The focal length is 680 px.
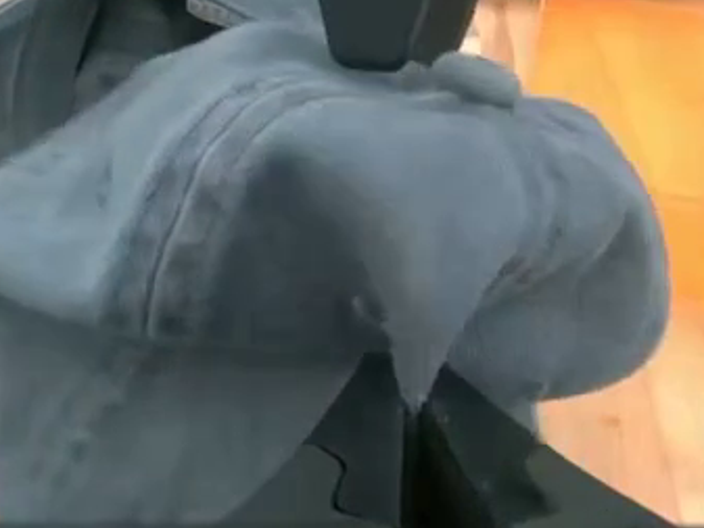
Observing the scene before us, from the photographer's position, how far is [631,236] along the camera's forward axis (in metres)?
0.106

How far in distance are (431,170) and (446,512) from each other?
44mm

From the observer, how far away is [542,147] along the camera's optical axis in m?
0.101

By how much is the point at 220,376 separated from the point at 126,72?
25.6cm

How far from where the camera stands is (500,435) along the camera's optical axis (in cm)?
7.7

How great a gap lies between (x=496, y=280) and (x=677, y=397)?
9.64 inches

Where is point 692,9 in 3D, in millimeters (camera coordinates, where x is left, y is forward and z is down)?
(-229, 467, -171)

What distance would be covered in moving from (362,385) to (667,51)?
43.3 cm

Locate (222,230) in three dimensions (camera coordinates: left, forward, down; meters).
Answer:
(0.018, 0.095, -0.005)

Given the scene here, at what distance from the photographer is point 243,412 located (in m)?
0.108

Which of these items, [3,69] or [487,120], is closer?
[487,120]

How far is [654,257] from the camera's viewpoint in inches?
4.28

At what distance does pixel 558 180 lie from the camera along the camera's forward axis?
100 millimetres

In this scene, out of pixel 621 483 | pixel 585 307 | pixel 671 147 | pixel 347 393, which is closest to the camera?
pixel 347 393

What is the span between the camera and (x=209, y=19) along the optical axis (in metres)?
0.298

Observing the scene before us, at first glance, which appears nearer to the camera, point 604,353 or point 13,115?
point 604,353

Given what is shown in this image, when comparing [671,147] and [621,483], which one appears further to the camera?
[671,147]

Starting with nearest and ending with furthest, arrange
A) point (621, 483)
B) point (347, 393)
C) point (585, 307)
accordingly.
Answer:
point (347, 393) < point (585, 307) < point (621, 483)

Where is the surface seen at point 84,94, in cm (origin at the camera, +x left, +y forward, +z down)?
(12.4, 31.3, -7.9)

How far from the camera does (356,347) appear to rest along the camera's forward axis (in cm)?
10.3

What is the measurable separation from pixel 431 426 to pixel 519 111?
0.052 metres

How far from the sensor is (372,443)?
7.4 centimetres

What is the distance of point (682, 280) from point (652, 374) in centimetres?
4.7
